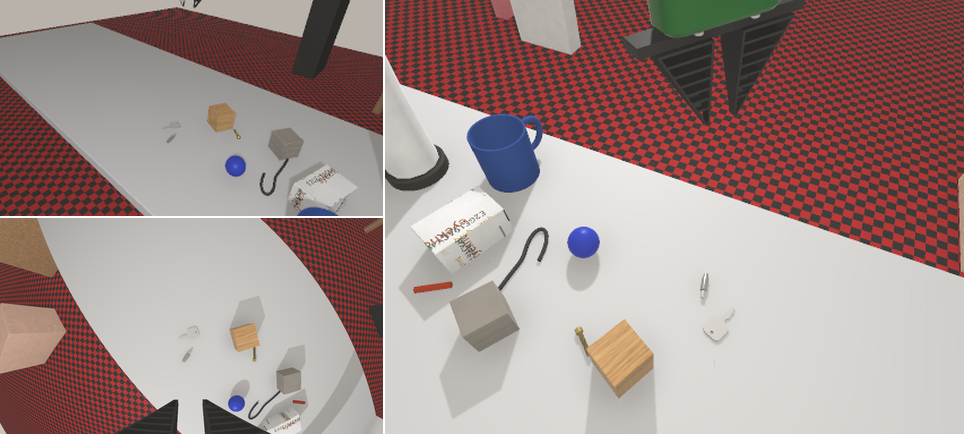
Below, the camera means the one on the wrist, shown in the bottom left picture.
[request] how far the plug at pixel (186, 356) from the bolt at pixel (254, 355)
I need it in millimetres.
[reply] 166 millimetres or so.
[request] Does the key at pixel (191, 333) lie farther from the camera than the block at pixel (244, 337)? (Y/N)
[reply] Y
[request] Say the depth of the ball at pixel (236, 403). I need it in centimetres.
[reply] Looks like 37.2 centimetres.
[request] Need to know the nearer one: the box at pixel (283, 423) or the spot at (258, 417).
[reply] Pretty sure it's the box at pixel (283, 423).
